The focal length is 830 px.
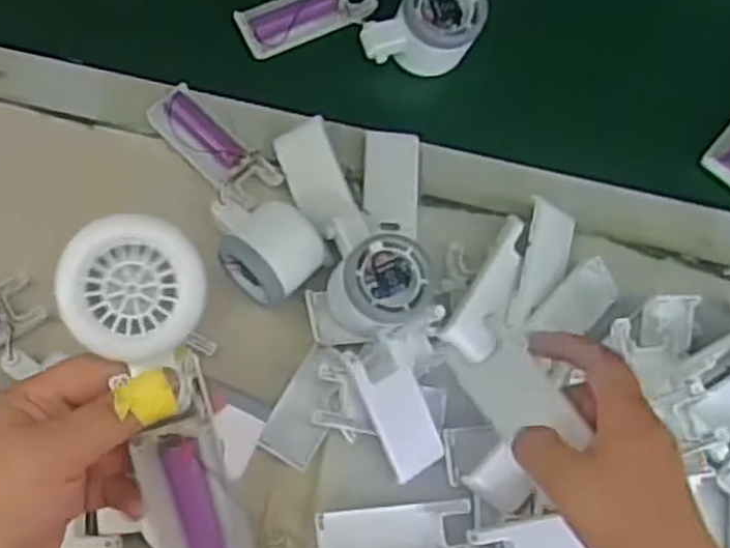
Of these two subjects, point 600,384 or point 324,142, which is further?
point 324,142

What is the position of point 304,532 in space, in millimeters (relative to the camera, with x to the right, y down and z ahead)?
(-41, 176, 557)

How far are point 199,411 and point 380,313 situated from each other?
223mm

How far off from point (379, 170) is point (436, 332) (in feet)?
0.411

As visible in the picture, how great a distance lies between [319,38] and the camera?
2.112 feet

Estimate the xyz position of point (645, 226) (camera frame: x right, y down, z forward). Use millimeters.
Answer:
(192, -32, 661)

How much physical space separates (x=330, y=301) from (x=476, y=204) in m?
0.133

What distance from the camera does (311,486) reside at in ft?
1.852

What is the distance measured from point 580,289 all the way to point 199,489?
0.359m

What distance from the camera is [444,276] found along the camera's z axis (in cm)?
61.6

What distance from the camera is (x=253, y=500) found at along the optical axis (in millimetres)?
556

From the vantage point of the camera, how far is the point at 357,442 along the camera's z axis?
0.568 meters

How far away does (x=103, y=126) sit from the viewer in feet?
1.959

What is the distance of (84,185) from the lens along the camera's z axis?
58.5 centimetres

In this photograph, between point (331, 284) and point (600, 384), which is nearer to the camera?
point (600, 384)

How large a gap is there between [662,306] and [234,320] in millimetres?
284

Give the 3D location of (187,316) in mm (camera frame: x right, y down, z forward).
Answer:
(-69, 16, 315)

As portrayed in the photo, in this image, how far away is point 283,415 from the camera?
561 millimetres

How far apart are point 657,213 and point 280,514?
13.55 inches

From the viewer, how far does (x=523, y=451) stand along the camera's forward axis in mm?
435
